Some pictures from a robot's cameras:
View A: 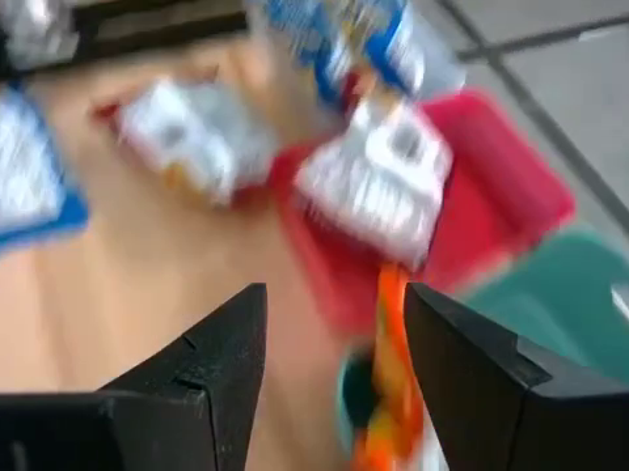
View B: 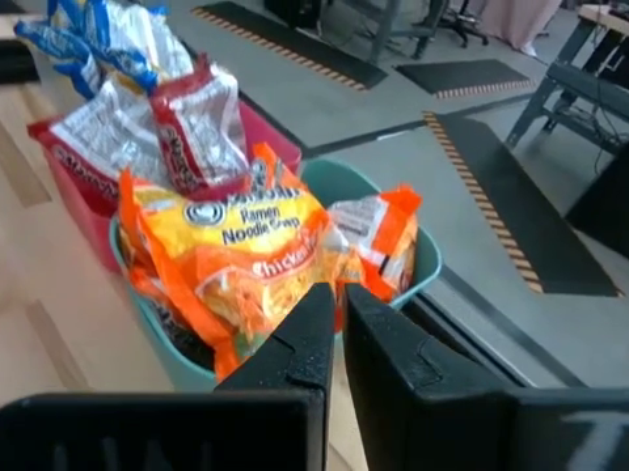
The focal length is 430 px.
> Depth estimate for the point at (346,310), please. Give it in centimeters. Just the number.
9.6
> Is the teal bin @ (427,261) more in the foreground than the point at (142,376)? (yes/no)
No
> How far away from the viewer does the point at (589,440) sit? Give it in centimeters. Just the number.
3.7
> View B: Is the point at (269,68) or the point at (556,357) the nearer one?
point at (556,357)
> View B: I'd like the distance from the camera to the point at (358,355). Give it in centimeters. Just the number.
8.8
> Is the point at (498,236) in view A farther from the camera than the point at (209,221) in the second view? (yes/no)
Yes
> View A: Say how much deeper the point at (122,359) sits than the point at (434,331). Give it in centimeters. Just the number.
18.4
